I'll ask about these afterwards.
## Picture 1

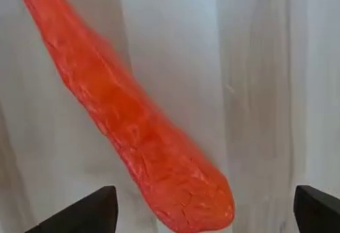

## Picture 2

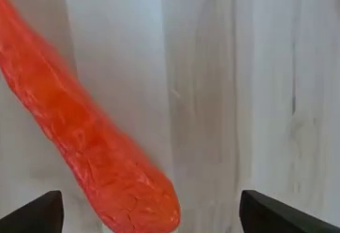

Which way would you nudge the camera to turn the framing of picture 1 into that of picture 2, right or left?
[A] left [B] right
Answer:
[B] right
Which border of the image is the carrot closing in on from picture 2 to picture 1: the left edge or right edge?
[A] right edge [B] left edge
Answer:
[A] right edge
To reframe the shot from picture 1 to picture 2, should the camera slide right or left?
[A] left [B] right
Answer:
[B] right
